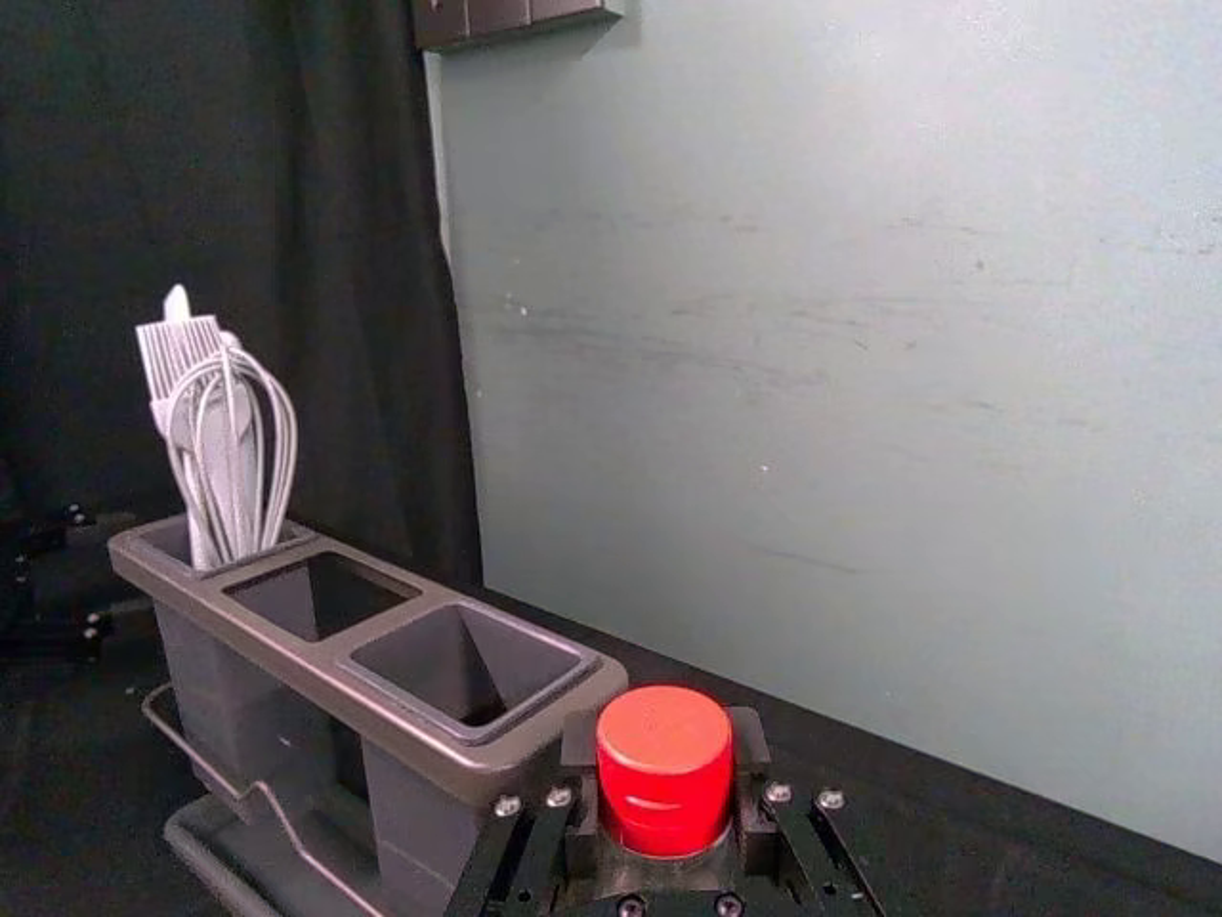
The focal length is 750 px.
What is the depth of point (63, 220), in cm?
72.1
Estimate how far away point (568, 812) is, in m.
0.135
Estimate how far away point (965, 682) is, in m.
0.703
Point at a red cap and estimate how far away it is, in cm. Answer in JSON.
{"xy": [663, 757], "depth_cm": 13.7}
